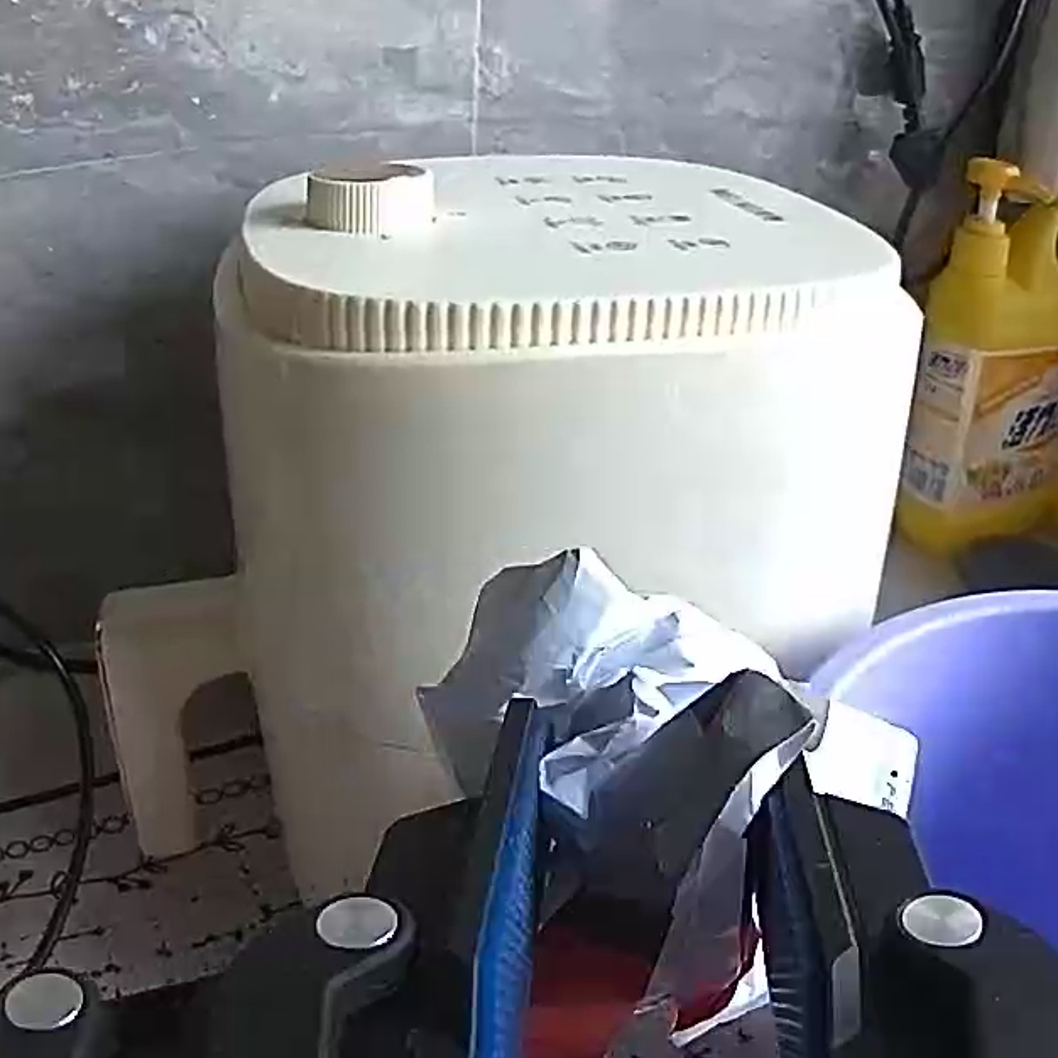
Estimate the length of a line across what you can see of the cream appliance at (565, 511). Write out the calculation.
Actual span ≈ 18.5 cm
Opposite edges: (238, 539), (894, 484)
Span in the image = √((894 - 238)² + (539 - 484)²) = 658 px
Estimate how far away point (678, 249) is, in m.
0.278
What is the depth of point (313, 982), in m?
0.071
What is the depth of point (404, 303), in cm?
22.2
